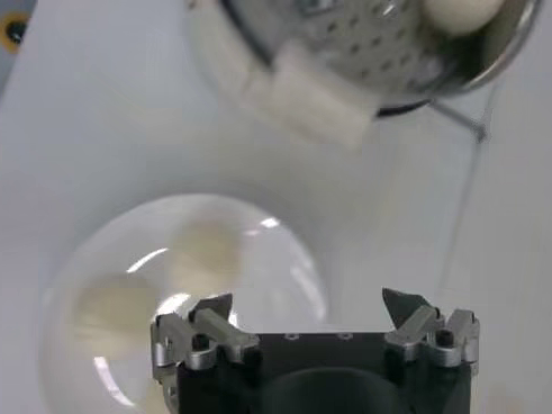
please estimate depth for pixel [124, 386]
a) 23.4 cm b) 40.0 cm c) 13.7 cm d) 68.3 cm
b
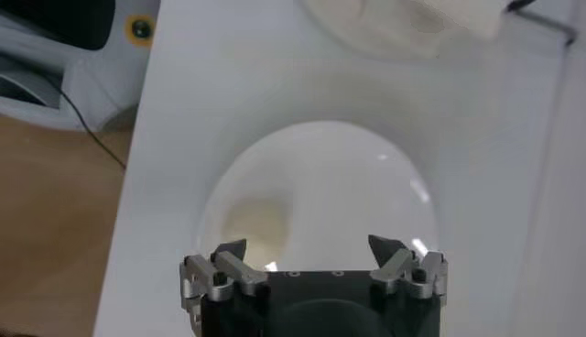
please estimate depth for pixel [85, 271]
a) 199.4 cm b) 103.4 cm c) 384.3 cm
b
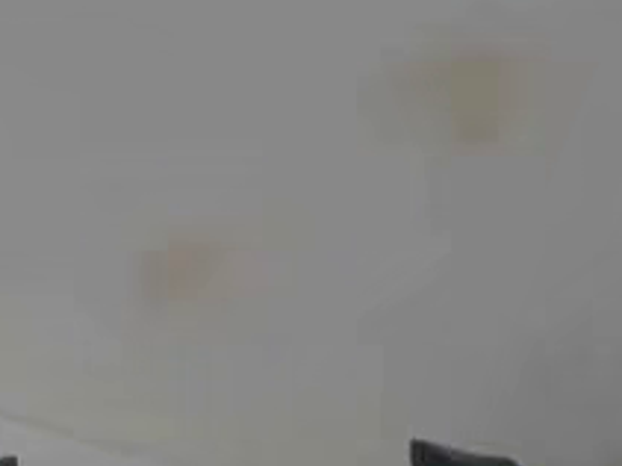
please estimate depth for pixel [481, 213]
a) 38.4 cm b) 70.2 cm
b
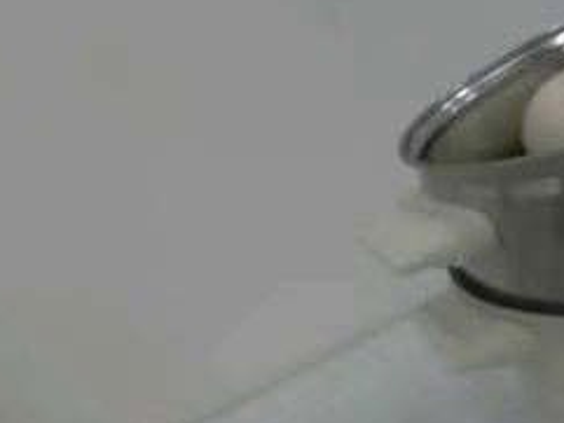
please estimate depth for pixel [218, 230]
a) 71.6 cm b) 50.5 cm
a
